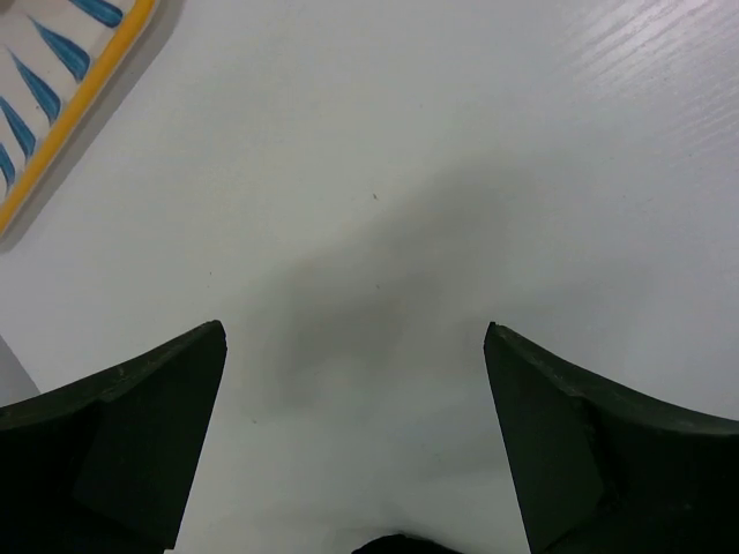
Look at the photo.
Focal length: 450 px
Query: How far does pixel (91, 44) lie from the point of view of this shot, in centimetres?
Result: 20.3 cm
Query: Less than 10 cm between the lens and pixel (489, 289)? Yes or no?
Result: no
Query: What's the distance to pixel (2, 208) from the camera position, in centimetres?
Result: 25.6 cm
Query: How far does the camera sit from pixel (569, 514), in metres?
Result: 0.088 m
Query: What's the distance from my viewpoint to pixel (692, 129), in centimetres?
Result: 13.7 cm
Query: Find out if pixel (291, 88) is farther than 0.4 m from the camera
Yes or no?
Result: no
